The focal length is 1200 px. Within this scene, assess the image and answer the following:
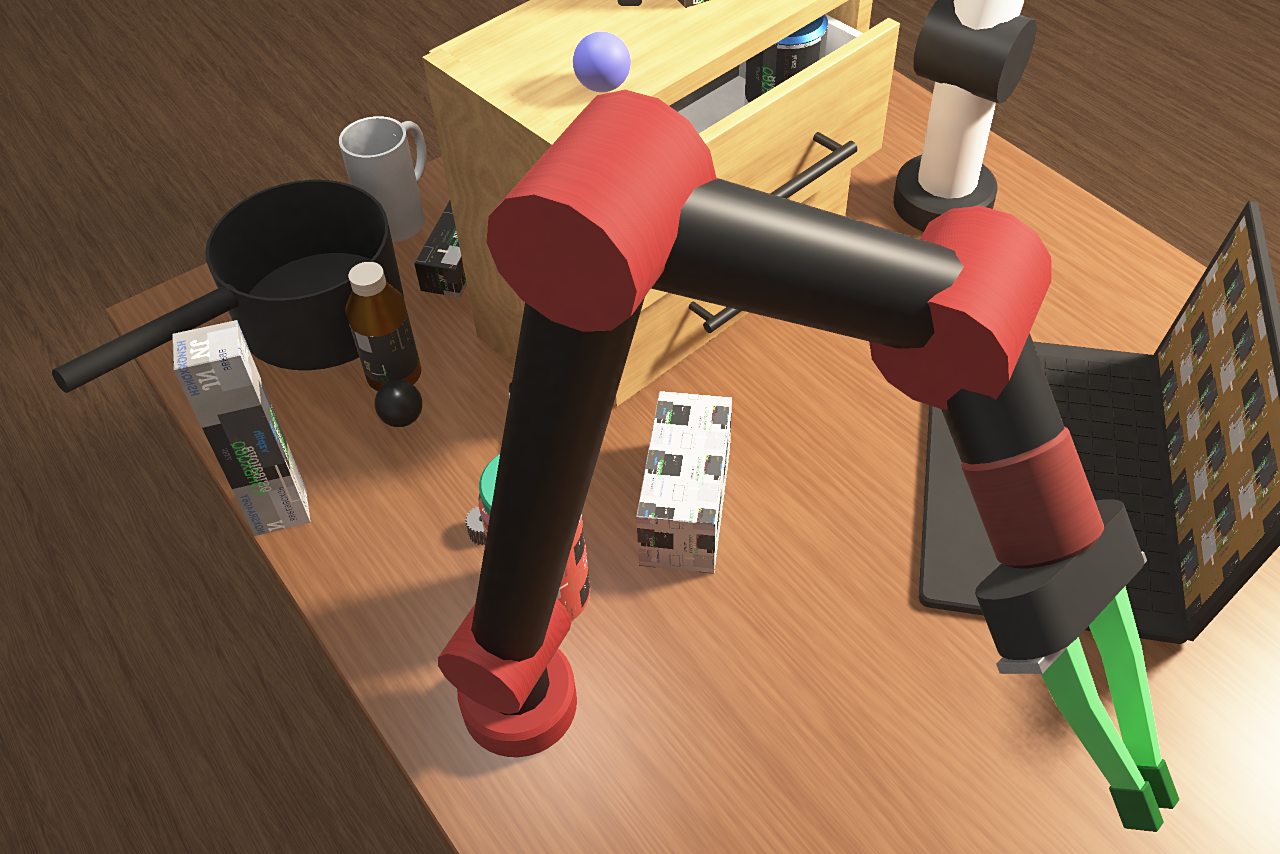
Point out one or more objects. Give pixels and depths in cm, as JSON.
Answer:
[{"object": "mug", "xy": [387, 169], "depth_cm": 119.2}, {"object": "box", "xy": [241, 425], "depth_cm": 92.3}]

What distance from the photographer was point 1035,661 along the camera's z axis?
55.0cm

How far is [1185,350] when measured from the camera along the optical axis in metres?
1.033

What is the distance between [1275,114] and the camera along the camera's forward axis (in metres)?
2.883

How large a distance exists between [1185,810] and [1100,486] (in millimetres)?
276

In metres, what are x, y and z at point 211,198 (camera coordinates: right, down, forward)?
(-1.003, -0.535, 2.813)

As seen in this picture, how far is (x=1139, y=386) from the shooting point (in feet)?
3.552

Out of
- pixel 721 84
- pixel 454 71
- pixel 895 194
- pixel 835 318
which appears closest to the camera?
pixel 835 318

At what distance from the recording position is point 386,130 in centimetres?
122.7

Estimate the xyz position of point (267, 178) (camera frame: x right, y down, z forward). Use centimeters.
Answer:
(-88.4, -59.0, 285.4)

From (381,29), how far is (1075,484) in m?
3.043

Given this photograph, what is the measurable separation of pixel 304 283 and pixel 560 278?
818 mm

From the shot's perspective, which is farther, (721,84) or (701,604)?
(721,84)

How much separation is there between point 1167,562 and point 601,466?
18.61 inches

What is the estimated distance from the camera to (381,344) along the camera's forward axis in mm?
1075

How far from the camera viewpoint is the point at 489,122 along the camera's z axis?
907 millimetres

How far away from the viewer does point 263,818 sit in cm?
184.6

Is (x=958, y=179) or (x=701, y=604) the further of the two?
(x=958, y=179)
